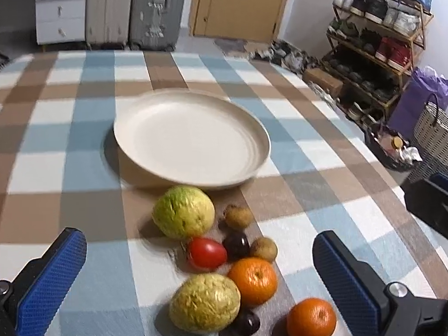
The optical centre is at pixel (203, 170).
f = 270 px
[request] Using a camera-centered coordinate system with x right, y down, z forward, where is the green guava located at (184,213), in centimeters?
[reply] (-1.2, 4.9, 21.5)
